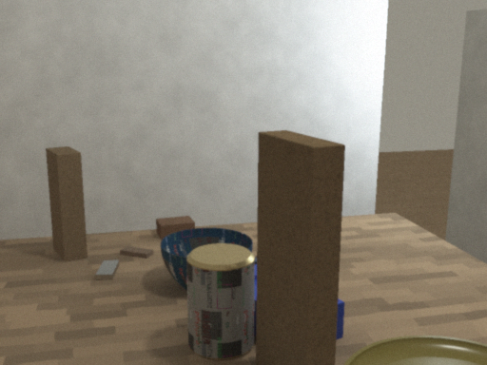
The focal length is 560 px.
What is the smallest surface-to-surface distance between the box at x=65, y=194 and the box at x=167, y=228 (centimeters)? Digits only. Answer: 13.6
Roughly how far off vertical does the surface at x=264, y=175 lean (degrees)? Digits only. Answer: 0
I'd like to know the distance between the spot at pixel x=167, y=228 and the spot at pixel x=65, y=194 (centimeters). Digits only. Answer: 19.9
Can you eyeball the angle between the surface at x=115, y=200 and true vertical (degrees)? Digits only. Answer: 0
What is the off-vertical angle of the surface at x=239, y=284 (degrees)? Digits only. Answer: 0
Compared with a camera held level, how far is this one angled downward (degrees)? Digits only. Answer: 13
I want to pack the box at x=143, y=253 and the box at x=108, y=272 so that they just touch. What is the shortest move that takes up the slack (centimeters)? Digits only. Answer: 4.2
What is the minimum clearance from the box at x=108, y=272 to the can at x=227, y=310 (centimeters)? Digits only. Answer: 20.8
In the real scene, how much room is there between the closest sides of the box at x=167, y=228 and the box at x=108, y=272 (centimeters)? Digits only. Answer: 13.0
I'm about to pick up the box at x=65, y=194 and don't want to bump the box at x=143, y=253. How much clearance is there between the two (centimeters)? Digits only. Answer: 5.1
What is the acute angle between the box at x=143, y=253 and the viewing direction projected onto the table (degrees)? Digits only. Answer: 70
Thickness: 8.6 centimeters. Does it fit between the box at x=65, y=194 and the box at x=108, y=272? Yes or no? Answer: no
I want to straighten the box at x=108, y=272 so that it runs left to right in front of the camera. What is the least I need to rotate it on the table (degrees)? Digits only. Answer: 88
